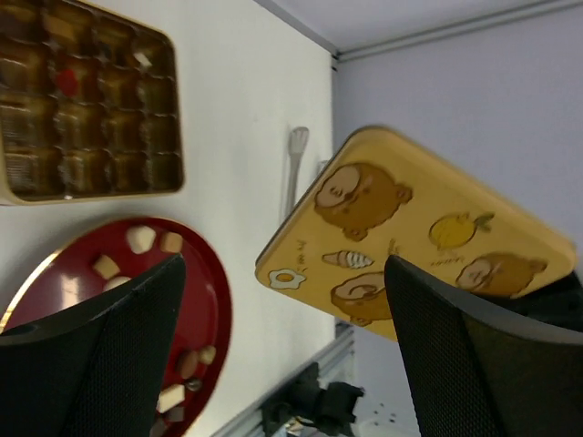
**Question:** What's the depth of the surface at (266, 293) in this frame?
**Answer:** 65.7cm, roughly.

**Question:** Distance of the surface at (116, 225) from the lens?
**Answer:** The depth is 39.5cm.

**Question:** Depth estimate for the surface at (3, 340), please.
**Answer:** Estimated at 6.8cm.

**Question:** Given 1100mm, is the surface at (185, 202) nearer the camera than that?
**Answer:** Yes.

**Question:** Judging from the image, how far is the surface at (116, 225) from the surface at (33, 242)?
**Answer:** I get 7.9cm.

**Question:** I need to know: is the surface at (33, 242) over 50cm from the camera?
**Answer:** No.

